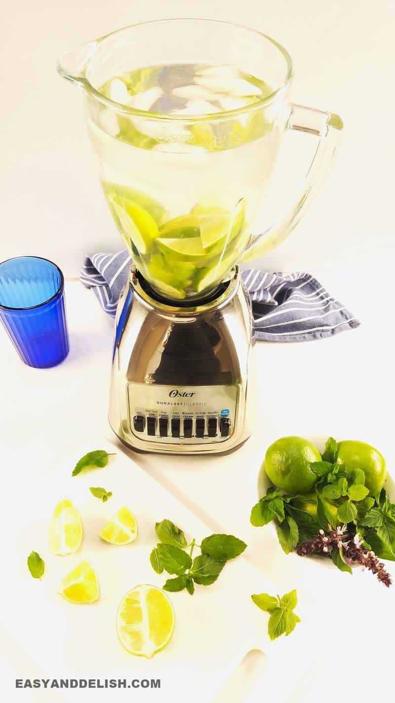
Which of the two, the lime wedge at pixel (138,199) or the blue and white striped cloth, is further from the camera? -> the blue and white striped cloth
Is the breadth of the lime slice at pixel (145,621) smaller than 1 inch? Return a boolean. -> false
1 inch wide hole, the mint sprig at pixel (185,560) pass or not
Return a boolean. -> false
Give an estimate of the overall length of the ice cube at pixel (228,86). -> 1.9 inches
